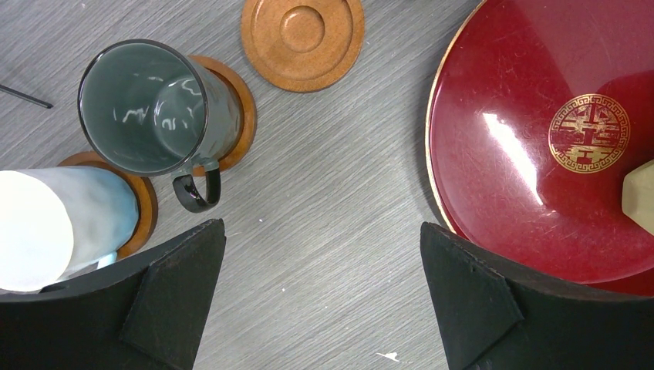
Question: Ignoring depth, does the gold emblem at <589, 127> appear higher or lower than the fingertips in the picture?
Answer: higher

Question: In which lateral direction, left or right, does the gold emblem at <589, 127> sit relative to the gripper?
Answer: right

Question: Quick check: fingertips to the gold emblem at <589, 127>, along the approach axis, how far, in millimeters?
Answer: ~147 millimeters

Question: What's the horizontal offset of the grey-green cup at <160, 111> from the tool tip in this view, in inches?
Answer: left 5.8 inches

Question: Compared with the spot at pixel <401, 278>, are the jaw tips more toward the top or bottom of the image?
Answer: top

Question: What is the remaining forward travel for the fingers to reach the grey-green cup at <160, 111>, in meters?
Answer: ~0.159 meters

